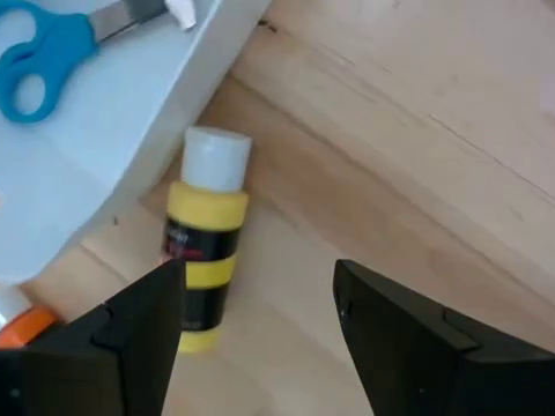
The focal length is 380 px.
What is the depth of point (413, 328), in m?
0.068
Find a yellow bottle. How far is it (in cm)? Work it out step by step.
Location: (208, 201)
Edge pixels: (165, 233), (237, 246)
Size in pixels = sqrt((237 - 165)^2 + (246 - 233)^2) = 73 px
Physical size ≈ 3.0 cm
Distance from the camera = focal length * physical size / size in pixels = 380 * 3.0 / 73 = 15.6 cm
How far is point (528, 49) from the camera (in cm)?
12.8
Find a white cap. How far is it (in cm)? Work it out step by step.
Location: (216, 148)
Edge pixels: (184, 154), (246, 165)
Size in pixels = sqrt((246 - 184)^2 + (165 - 154)^2) = 63 px
Physical size ≈ 2.4 cm
Distance from the camera = focal length * physical size / size in pixels = 380 * 2.4 / 63 = 14.5 cm
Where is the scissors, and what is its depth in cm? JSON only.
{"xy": [46, 57], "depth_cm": 17.2}
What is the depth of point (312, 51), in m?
0.149
